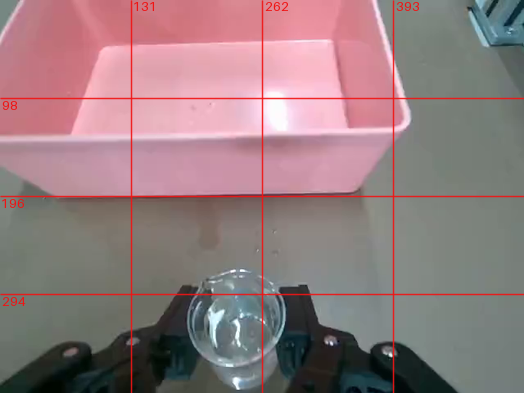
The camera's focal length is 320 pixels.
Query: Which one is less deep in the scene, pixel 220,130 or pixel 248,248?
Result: pixel 248,248
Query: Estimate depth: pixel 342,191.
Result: 11.7 in
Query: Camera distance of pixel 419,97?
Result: 14.1 in
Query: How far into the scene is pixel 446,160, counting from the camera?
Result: 12.5 in
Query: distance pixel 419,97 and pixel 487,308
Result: 9.0 in
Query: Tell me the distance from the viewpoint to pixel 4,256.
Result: 11.1 in
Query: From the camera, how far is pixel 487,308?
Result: 9.9 in
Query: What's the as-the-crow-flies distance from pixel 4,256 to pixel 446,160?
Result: 16.9 in
